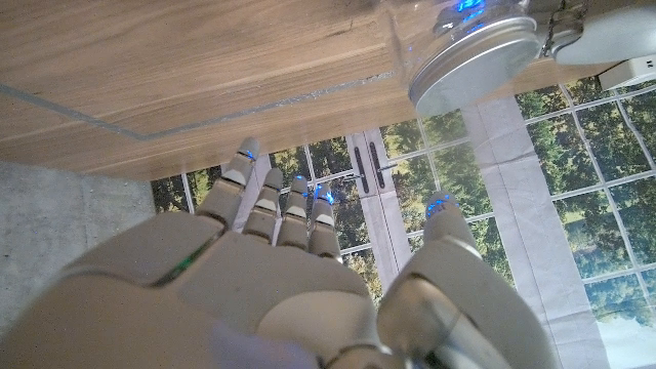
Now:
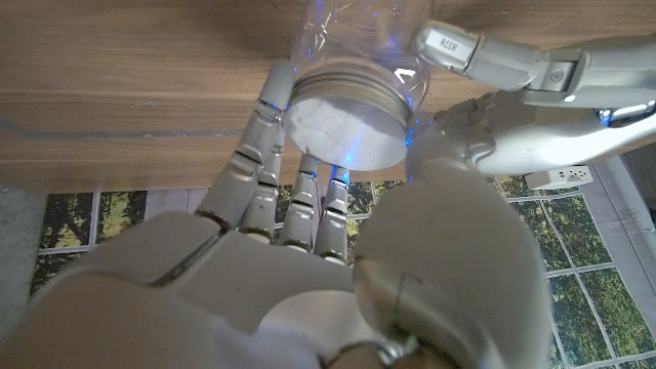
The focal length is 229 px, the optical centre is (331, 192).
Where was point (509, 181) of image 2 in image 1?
[578, 86]
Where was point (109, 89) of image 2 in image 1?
[199, 88]
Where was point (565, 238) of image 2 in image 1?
[646, 138]
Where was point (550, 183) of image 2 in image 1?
[633, 78]
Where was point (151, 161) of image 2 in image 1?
[225, 140]
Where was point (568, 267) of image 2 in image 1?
[647, 169]
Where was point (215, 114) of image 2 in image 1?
[280, 87]
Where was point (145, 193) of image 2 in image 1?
[219, 167]
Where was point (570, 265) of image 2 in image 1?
[649, 167]
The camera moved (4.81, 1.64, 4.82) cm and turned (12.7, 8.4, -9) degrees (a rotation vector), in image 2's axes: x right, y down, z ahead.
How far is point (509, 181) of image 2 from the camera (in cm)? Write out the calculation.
Same point in image 1: (578, 86)
Lens distortion: small, but non-square pixels can throw off triangulation
Depth ≈ 67.7 cm
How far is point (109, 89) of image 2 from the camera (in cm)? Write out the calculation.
Same point in image 1: (199, 88)
Lens distortion: small, but non-square pixels can throw off triangulation
Depth ≈ 27.2 cm
